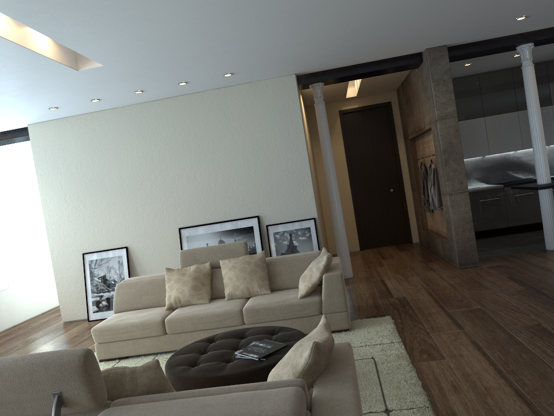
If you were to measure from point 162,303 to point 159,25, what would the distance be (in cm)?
285

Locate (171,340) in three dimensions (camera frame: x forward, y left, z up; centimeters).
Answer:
(471, 103, -130)

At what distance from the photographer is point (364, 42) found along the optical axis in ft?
18.5

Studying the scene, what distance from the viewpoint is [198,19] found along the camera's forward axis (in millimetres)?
4125

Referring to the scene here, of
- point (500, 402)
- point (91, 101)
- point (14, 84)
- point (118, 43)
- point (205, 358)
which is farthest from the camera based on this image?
point (91, 101)

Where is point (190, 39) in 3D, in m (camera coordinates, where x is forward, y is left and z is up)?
(4.59, 0.83, 1.61)

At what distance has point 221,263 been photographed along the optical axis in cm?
522

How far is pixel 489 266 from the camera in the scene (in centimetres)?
635

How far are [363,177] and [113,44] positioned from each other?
616 cm

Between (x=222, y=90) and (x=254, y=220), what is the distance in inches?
74.4

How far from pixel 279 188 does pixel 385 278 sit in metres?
1.92

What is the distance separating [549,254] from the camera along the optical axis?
6.52 metres

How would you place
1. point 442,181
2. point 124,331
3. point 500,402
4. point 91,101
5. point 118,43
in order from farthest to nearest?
point 442,181
point 91,101
point 124,331
point 118,43
point 500,402

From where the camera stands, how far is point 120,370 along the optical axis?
79.5 inches

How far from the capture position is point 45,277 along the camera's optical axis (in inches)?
337

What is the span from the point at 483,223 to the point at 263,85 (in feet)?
15.7

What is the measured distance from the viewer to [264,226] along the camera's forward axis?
6.78 m

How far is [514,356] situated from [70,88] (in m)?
5.23

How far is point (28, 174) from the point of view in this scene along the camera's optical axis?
914 centimetres

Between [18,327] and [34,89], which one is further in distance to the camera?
[18,327]

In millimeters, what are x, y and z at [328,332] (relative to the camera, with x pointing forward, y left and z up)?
(2287, -246, -592)

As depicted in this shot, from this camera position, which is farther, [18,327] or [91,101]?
[18,327]

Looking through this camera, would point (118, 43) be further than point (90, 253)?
No
